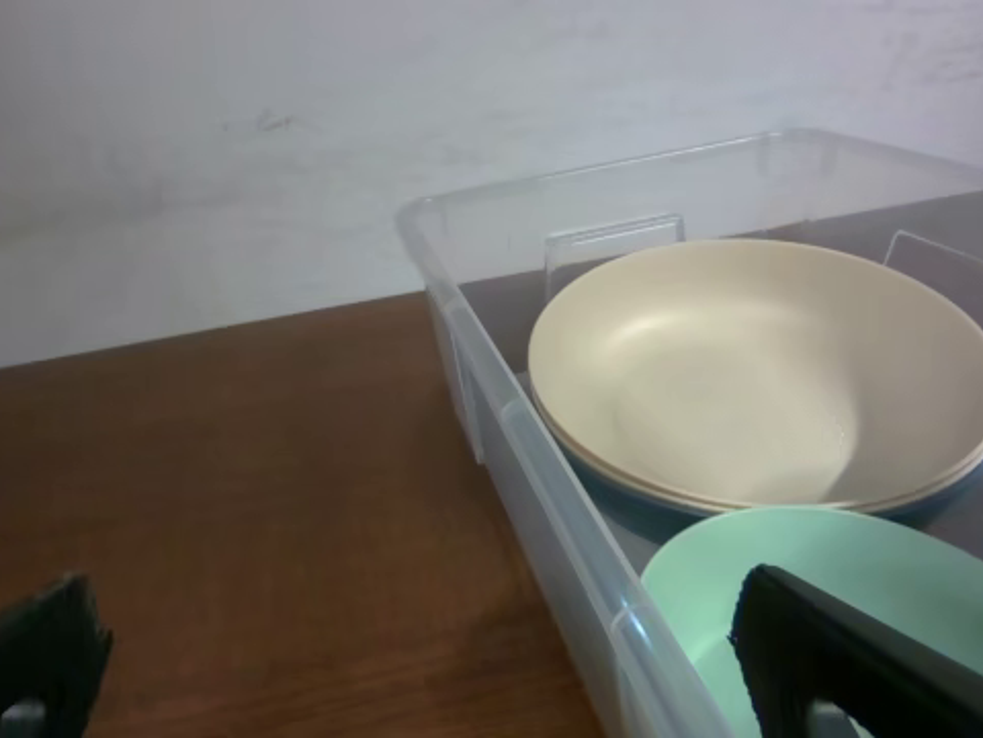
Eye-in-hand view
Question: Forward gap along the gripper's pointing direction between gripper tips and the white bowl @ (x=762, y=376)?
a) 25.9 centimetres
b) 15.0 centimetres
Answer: a)

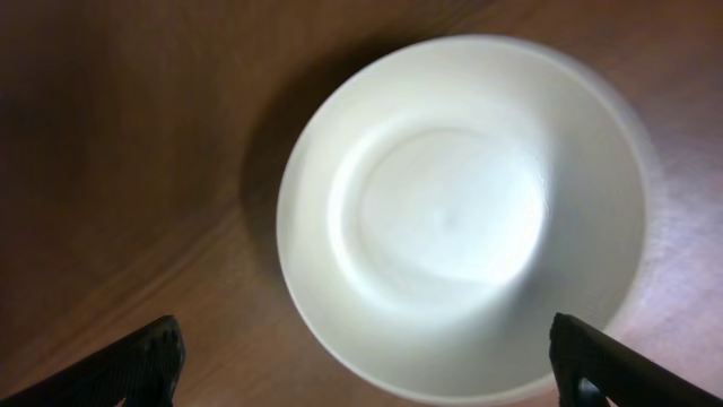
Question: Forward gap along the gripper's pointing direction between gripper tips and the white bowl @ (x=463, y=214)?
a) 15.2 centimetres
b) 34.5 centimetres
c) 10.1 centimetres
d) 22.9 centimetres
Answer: a)

